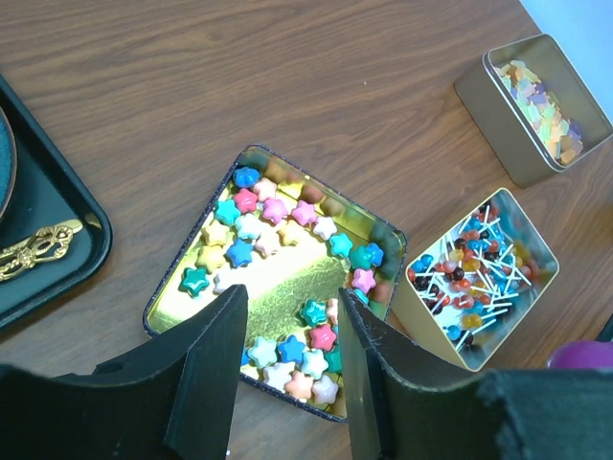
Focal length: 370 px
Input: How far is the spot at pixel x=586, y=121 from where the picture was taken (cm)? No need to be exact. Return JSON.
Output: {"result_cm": 57}
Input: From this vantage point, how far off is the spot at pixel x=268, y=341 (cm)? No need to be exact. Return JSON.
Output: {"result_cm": 30}
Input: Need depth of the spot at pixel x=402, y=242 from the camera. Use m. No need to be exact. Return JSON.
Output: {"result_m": 0.34}
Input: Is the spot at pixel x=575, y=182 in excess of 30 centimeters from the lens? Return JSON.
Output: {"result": true}
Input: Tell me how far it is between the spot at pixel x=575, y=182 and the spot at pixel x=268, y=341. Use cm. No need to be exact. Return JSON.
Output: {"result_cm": 54}
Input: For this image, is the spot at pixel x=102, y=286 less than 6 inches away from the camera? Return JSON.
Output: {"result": false}
